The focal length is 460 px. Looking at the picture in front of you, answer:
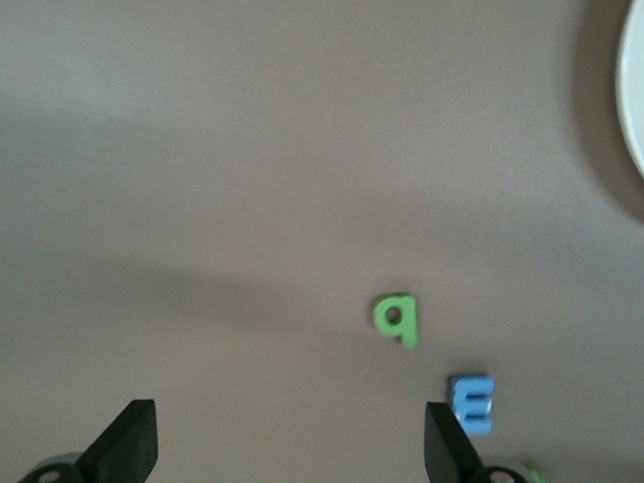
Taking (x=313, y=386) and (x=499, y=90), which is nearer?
(x=499, y=90)

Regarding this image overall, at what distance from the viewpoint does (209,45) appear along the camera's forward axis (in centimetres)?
24.7

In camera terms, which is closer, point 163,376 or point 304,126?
point 304,126

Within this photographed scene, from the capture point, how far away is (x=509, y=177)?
26.0 centimetres

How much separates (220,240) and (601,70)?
0.754 feet

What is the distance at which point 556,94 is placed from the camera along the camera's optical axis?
0.828ft

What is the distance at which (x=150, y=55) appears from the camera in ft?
0.811

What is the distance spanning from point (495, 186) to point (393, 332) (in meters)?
0.102

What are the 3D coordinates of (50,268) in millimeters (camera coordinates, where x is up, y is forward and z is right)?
(-16, 267, -160)

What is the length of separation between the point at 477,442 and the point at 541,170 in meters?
0.173

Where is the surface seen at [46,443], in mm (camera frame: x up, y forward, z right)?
(-129, 286, -176)

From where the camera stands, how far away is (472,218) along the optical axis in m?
0.264

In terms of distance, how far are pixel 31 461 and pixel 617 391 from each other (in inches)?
14.76

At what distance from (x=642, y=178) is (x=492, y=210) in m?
0.086

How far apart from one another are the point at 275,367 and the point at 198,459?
8.2 centimetres

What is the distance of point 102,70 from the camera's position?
0.248 metres

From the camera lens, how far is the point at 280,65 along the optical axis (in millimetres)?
249

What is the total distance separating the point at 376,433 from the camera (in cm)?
28.8

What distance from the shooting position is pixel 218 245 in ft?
0.871

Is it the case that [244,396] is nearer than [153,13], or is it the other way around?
[153,13]

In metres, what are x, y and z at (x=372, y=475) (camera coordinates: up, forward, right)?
(-0.152, 0.293, 0.033)
